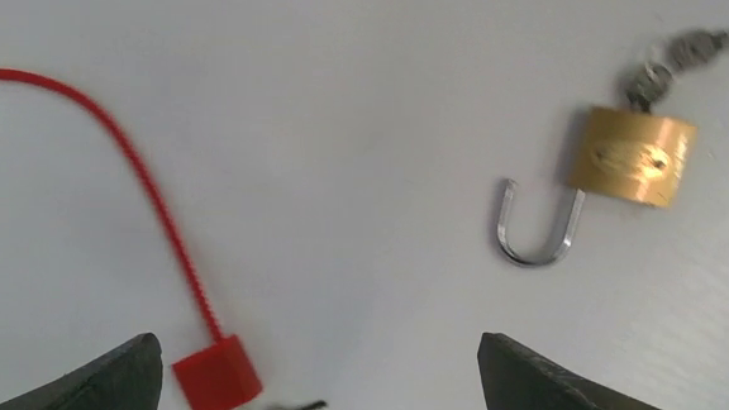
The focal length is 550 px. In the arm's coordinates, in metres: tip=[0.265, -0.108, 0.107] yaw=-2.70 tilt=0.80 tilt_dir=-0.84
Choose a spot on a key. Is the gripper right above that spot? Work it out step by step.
Key: at (692, 51)
Where the gripper would land: (385, 292)
Offset right in the image ≈ 0.115 m
Offset up in the image ≈ 0.095 m
Image right, in the arm's axes = (cos(yaw), sin(yaw)) = (cos(-2.70), sin(-2.70)) = (-0.904, -0.427)
Image up, in the arm's axes = (-sin(yaw), cos(yaw)) = (0.427, -0.904)
Move = offset right * image right + offset up * image up = 0.115 * (-0.904, -0.427) + 0.095 * (0.427, -0.904) = (-0.063, -0.135) m
Target = tip + move = (0.265, -0.108) + (-0.063, -0.135) = (0.202, -0.243) m
Distance to move = sqrt((-0.063)^2 + (-0.135)^2) = 0.149 m
Lined up (within 0.02 m)? 0.149 >= 0.02, so no
